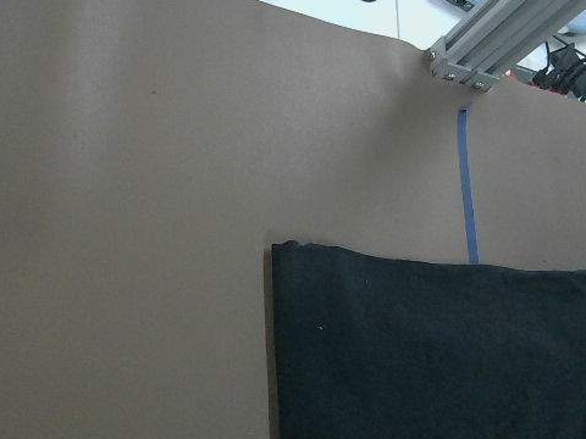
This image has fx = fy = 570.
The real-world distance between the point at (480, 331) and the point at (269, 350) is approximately 6.9 in.
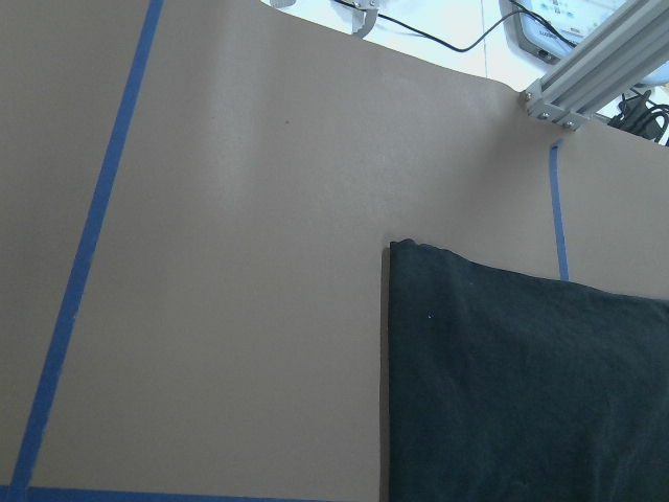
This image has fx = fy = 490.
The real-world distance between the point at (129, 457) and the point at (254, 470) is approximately 3.0 in.
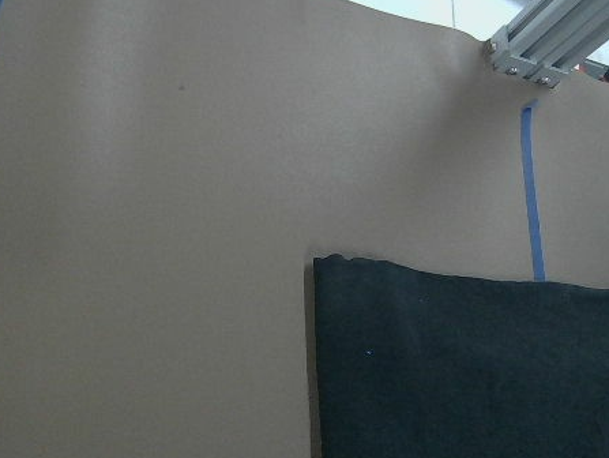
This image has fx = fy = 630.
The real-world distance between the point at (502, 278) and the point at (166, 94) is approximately 10.5 in.
